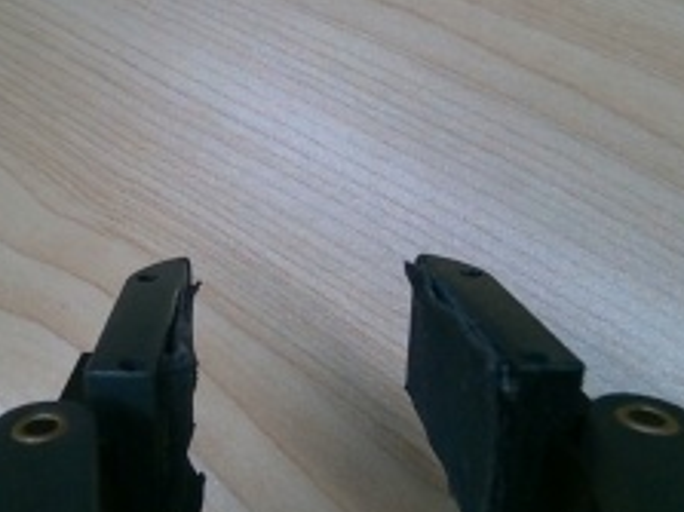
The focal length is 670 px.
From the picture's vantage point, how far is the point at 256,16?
0.175 meters

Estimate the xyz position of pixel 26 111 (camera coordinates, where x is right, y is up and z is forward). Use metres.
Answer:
(-0.085, 0.039, 0.169)

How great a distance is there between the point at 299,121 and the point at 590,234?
0.068m

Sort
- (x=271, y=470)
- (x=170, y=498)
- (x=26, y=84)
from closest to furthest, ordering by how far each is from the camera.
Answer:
1. (x=170, y=498)
2. (x=271, y=470)
3. (x=26, y=84)

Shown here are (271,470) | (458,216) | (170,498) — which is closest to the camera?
(170,498)

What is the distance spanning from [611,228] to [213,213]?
8.4 centimetres

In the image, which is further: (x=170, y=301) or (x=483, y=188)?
(x=483, y=188)

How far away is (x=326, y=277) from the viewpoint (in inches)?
5.61

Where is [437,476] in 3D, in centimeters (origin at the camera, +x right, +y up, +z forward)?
(1.7, -4.0, 12.5)

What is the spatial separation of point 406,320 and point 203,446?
48mm

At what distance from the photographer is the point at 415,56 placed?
165 millimetres

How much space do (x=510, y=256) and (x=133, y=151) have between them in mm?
91

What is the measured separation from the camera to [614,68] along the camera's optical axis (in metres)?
0.159

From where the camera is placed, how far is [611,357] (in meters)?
0.132

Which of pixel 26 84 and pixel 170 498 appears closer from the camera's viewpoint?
pixel 170 498

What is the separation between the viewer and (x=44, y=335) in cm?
14.1

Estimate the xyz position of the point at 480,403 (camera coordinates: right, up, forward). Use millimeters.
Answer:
(15, -16, 77)

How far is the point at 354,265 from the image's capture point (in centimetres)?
14.4

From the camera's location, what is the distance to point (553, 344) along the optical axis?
3.02 inches

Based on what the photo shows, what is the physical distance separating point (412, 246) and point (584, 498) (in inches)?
3.15

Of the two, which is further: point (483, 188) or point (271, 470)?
point (483, 188)

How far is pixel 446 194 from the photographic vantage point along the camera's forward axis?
0.149m
